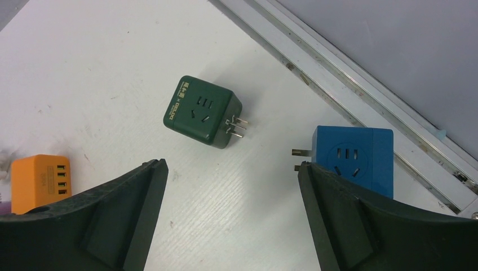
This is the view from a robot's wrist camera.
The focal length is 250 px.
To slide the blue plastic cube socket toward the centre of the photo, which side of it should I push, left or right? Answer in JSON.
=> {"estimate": "right"}
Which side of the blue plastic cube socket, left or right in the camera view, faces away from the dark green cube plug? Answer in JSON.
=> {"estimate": "right"}
